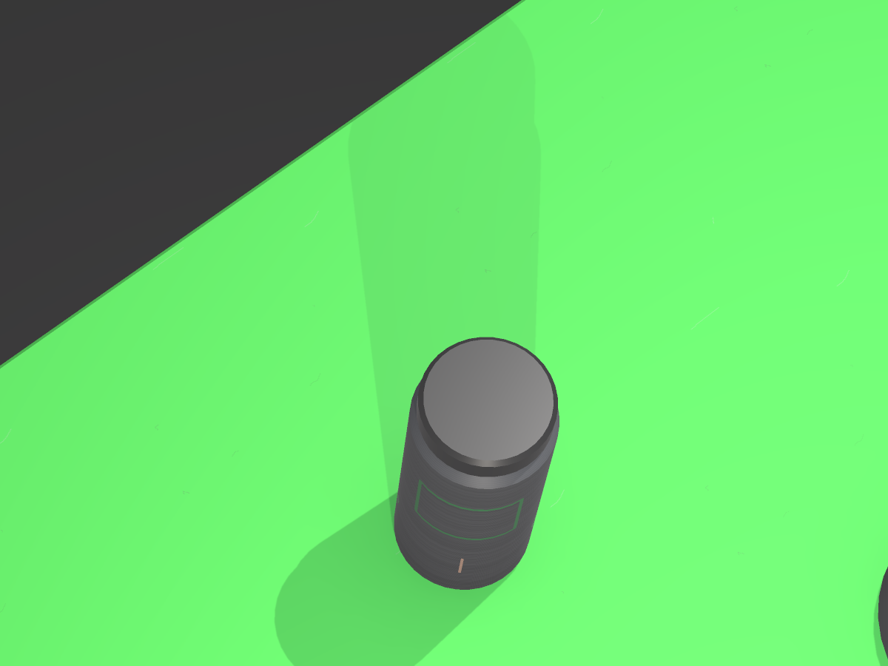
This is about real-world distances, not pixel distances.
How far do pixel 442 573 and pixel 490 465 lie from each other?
0.418ft

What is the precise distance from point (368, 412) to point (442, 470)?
0.155 m

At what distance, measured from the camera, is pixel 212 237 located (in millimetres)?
1347

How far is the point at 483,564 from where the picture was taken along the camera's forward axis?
4.113ft

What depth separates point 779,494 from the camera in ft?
4.315

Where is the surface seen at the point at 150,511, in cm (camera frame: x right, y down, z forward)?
(-12.8, 7.8, 129.3)

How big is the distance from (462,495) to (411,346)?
167mm

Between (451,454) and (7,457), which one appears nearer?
(451,454)

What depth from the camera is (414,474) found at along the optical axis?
119.6cm

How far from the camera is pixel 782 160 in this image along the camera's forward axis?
54.40 inches

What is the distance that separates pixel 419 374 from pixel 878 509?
21.3 centimetres

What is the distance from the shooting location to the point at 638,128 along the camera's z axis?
4.539 feet

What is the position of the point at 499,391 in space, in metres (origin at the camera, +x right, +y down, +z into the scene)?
(0.022, 0.023, 1.162)

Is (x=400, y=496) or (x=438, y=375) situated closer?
(x=438, y=375)

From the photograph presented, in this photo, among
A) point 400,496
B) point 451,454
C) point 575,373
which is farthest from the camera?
point 575,373

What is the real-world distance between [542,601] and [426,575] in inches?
2.08

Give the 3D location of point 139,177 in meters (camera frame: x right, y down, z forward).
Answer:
(-0.245, -0.125, 2.385)

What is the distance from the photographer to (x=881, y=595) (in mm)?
1292

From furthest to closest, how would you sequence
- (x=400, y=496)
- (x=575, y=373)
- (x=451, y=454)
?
(x=575, y=373) → (x=400, y=496) → (x=451, y=454)

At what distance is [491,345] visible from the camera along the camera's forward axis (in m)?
1.170

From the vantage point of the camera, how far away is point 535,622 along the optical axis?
1.284 meters

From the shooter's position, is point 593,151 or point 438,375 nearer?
point 438,375

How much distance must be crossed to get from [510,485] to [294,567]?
6.11 inches
